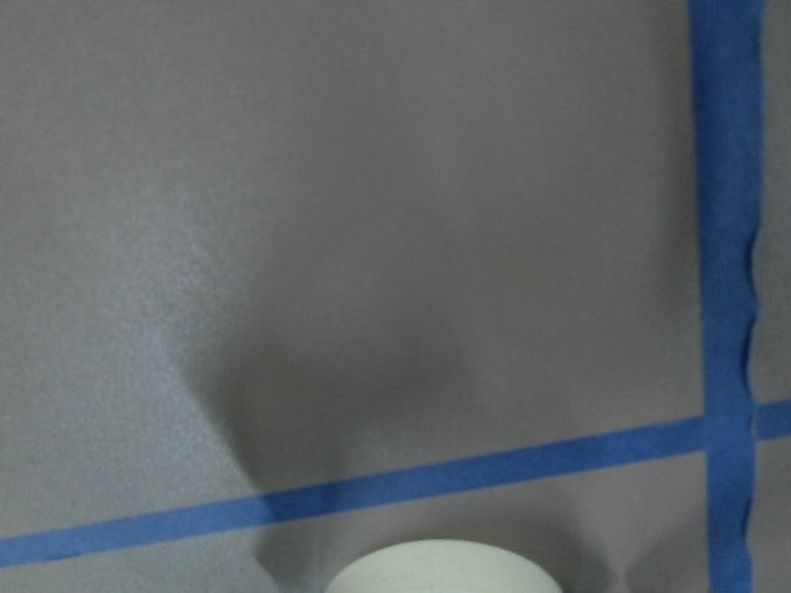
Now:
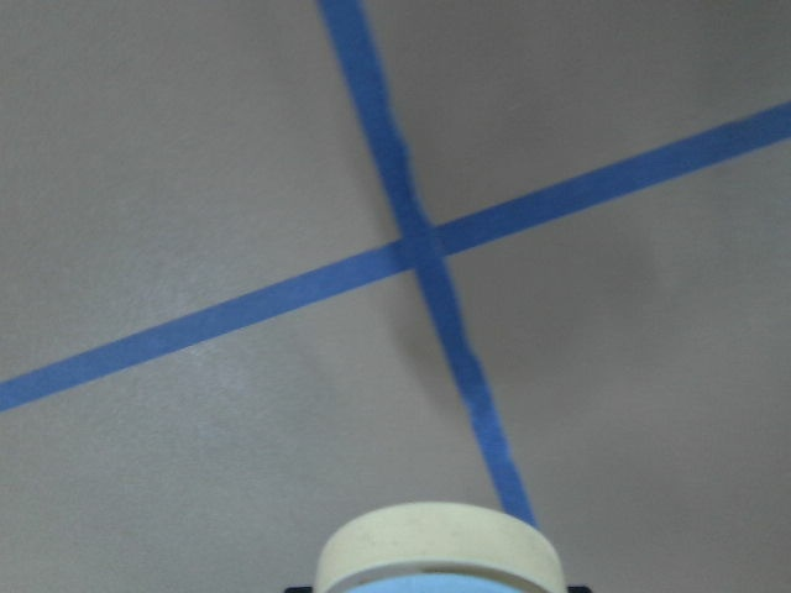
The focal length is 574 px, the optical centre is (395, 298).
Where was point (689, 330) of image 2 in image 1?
out of view
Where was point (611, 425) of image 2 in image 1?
out of view
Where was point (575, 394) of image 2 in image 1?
out of view
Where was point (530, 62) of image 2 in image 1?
out of view
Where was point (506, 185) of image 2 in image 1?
out of view
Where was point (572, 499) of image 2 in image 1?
out of view
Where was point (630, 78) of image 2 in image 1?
out of view
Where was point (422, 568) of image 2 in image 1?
out of view
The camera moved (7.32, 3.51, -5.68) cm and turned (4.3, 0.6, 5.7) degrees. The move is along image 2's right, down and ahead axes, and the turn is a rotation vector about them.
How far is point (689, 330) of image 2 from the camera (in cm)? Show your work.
In image 1: out of view, so can't triangulate
Depth ≈ 19.3 cm
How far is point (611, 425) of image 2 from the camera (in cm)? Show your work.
In image 1: out of view, so can't triangulate
Depth ≈ 20.7 cm
